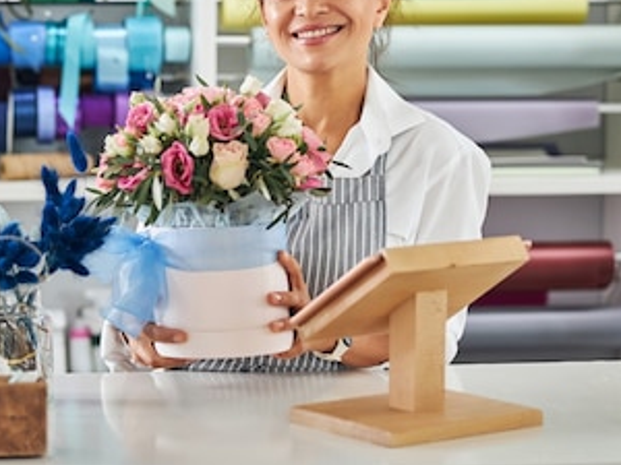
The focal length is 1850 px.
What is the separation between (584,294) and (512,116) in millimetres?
525

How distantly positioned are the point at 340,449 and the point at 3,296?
47 centimetres

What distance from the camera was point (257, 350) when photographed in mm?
2706

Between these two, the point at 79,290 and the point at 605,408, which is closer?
the point at 605,408

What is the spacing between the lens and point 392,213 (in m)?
3.30

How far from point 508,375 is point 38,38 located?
1.74 meters

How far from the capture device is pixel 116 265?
2673 mm

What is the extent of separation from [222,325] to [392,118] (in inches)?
30.2

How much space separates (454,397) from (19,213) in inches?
88.7

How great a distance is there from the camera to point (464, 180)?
3.29 m

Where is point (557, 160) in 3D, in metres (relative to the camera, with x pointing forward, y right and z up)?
(4.59, 0.61, 0.18)

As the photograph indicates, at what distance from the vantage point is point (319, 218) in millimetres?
3313

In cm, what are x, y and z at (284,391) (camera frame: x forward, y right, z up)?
(277, -4, -24)

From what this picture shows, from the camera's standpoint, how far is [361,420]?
2.47 metres

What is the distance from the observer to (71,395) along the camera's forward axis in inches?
108

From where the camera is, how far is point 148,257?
106 inches

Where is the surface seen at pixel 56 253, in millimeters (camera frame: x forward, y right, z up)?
(2367, -326, -27)

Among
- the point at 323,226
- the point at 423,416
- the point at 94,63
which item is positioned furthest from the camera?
the point at 94,63

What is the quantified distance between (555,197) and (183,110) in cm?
242

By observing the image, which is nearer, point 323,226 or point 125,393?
point 125,393

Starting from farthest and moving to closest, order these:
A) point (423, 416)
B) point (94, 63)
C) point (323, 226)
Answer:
point (94, 63) → point (323, 226) → point (423, 416)

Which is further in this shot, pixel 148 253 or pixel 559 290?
pixel 559 290

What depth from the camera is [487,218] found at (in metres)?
4.82
